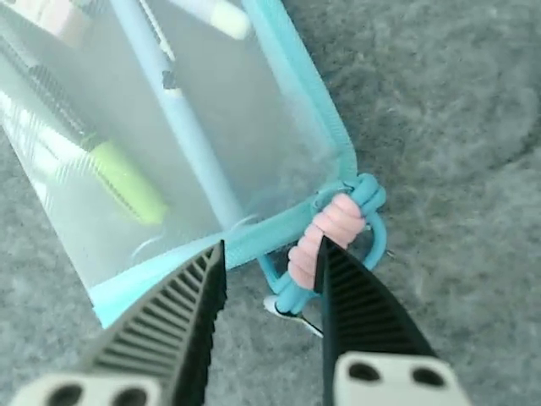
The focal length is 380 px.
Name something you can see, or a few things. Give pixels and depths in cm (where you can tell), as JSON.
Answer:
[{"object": "pink wrap", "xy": [325, 233]}, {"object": "green highlighter", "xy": [127, 181], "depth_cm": 16.5}, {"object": "pale blue pen", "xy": [182, 126], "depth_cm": 16.7}]

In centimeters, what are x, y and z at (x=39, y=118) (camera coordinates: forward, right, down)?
(17.2, -10.3, -3.9)

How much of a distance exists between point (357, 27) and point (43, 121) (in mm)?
142

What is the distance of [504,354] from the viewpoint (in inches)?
6.52

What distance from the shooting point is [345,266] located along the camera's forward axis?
11.0cm

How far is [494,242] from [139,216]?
0.497 ft

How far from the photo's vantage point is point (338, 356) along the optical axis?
0.081 meters

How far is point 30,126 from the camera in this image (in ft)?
0.573

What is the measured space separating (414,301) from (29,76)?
19.8 cm

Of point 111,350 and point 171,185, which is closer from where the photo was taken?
point 111,350

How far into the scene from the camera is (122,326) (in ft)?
0.286

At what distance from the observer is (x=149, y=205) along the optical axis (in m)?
0.166

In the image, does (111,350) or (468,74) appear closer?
(111,350)

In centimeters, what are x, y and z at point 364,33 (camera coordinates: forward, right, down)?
(15.8, 3.9, -7.1)

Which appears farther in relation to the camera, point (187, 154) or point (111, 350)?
point (187, 154)

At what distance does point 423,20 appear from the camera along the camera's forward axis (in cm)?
15.5

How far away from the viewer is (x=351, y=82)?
6.32 inches

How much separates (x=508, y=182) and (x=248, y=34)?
126mm
